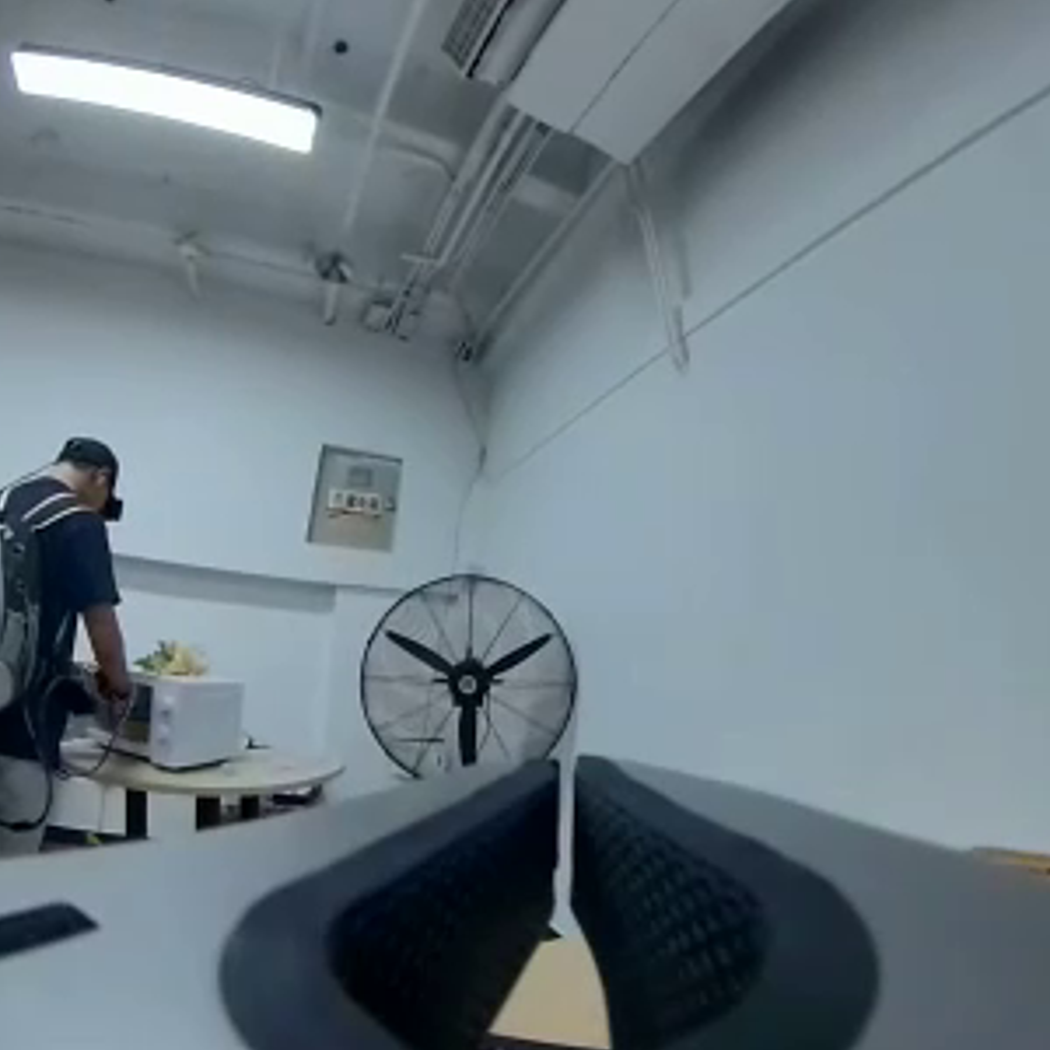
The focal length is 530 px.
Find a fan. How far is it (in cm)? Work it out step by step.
Position in the image: (463, 670)
Edge pixels: (363, 686), (568, 657)
Size in pixels = sqrt((568 - 363)**2 + (686 - 657)**2) = 207 px
Real size ~ 72.7 cm
Depth = focal length * real size / size in pixels = 530 * 72.7 / 207 = 186.1 cm
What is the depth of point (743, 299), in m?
1.387
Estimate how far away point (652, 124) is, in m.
1.519
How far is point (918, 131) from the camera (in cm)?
92.5
